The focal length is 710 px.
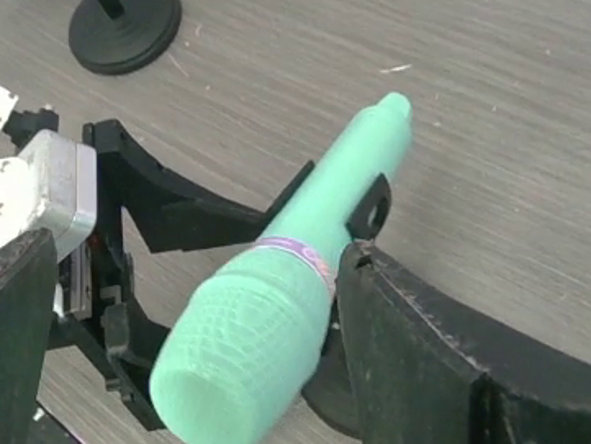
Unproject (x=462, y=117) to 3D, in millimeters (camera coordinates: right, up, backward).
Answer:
(123, 80, -546)

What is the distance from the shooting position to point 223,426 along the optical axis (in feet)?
0.67

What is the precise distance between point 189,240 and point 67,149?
0.470ft

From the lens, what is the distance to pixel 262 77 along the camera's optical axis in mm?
598

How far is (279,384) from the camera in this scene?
212mm

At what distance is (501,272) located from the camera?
49.7 centimetres

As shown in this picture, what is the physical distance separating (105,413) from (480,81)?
0.37 metres

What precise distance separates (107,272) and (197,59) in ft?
1.08

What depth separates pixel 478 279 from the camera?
1.632ft

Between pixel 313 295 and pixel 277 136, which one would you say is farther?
pixel 277 136

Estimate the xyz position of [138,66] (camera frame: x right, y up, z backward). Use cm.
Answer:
(-14.3, 14.1, -62.3)

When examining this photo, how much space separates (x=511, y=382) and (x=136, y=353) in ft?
0.73

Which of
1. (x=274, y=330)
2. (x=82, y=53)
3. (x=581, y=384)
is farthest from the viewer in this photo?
(x=82, y=53)

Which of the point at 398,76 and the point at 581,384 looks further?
the point at 398,76

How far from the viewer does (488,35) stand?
0.57 meters

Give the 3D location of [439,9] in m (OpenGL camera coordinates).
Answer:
(0.116, 0.175, -0.586)

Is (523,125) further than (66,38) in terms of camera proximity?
No

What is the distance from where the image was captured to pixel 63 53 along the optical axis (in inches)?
25.89

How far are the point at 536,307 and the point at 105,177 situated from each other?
0.973 ft

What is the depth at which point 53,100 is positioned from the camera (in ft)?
2.09

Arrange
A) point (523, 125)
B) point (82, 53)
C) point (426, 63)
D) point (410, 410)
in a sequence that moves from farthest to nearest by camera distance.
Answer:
1. point (82, 53)
2. point (426, 63)
3. point (523, 125)
4. point (410, 410)

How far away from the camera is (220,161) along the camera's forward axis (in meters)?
0.57

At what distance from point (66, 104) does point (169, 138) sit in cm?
11.9
